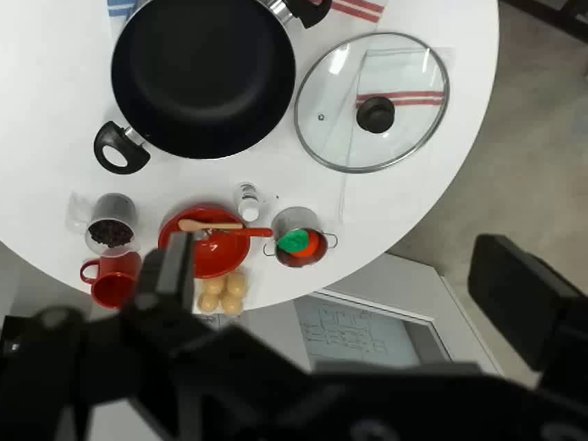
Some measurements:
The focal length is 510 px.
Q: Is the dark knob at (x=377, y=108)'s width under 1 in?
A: no
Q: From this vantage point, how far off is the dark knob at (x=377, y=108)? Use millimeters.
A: 799 mm
